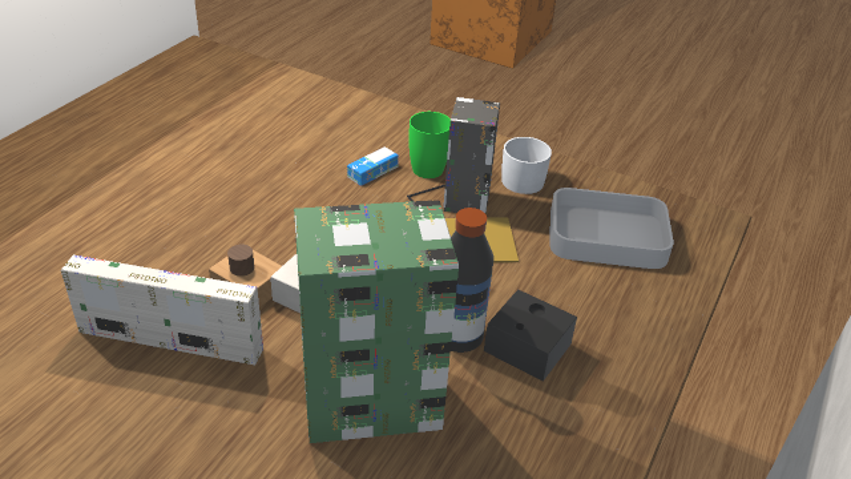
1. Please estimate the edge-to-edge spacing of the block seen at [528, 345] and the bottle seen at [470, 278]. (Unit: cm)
about 0.8 cm
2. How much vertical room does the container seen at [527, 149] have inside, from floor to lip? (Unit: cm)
about 4.4 cm
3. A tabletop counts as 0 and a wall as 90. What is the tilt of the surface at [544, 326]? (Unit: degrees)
about 0°
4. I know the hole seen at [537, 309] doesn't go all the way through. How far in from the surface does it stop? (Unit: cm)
about 0.6 cm
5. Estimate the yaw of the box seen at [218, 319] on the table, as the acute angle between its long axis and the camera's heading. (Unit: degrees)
about 81°
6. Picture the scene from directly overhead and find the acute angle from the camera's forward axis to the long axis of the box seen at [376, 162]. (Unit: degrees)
about 42°
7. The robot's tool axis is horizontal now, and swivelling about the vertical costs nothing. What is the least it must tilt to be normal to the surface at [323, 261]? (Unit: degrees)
about 90°
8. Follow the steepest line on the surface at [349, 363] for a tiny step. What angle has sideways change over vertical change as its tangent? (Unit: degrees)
about 0°
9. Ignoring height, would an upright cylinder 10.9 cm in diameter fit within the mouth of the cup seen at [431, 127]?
nope
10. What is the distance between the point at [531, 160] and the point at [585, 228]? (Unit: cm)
about 14.1 cm
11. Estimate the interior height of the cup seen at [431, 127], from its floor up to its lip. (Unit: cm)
about 7.3 cm
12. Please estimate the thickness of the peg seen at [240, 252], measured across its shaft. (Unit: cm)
about 2.7 cm
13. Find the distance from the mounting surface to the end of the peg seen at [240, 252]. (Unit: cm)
about 2.3 cm
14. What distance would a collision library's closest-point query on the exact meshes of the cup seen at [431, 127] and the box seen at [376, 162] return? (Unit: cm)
about 1.6 cm
